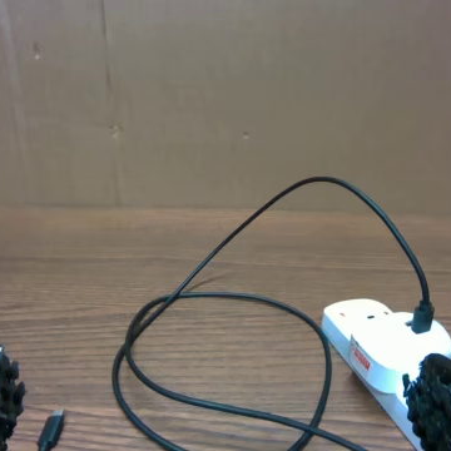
gripper pushed 0.1 m where it points... still short of the black plug seen at (424, 312)?
Yes
is the black plug seen at (424, 312) left of the jaws
No
